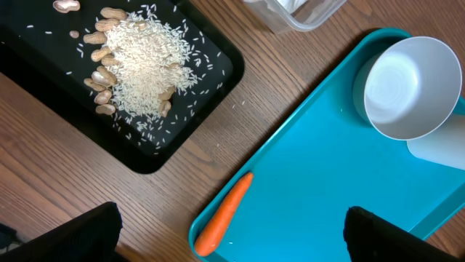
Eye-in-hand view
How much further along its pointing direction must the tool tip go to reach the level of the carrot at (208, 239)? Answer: 15.2 centimetres.
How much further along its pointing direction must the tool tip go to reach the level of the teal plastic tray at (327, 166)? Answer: 21.2 centimetres.
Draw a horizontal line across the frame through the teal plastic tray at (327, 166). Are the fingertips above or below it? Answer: Below.
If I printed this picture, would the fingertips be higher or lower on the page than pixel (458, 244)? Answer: Higher.
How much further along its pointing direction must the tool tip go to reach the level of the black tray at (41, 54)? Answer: 21.7 centimetres.
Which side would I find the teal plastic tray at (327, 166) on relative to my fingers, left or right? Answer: Right.
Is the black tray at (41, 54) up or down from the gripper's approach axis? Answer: Up.
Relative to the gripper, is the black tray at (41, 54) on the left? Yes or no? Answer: Yes.
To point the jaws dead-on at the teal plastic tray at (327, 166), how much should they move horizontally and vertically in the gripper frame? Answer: Right: 13.6 centimetres, down: 12.3 centimetres.
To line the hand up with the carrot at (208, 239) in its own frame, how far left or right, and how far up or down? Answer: Left: 3.3 centimetres, down: 20.1 centimetres.
